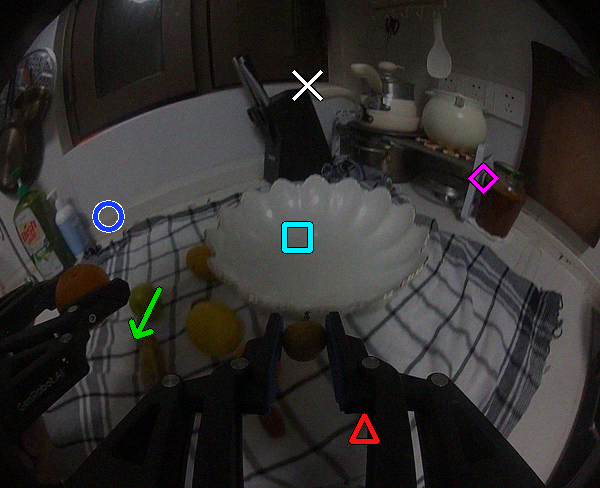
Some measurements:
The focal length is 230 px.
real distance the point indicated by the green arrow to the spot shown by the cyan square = 282 millimetres
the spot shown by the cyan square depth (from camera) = 366 millimetres
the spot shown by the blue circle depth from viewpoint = 419 millimetres
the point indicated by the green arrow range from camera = 232 millimetres
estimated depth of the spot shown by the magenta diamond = 345 millimetres
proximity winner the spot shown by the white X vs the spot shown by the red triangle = the spot shown by the red triangle
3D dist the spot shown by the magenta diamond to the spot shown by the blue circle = 856 millimetres
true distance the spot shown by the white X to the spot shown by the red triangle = 731 millimetres
